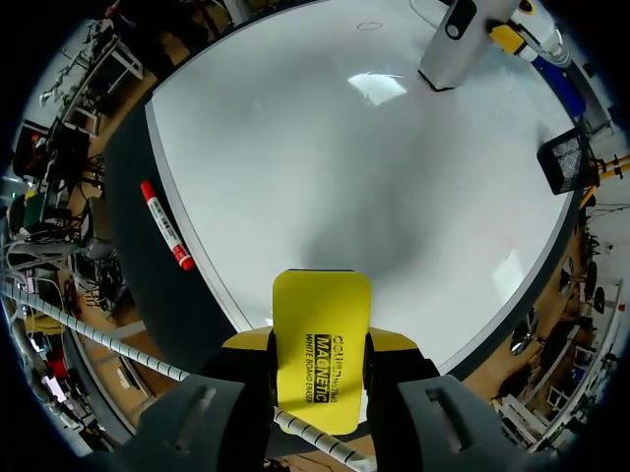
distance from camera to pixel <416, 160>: 17 cm
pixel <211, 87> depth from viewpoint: 19 cm
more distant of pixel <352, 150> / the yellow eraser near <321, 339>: pixel <352, 150>
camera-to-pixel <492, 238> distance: 16 cm
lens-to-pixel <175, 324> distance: 19 cm
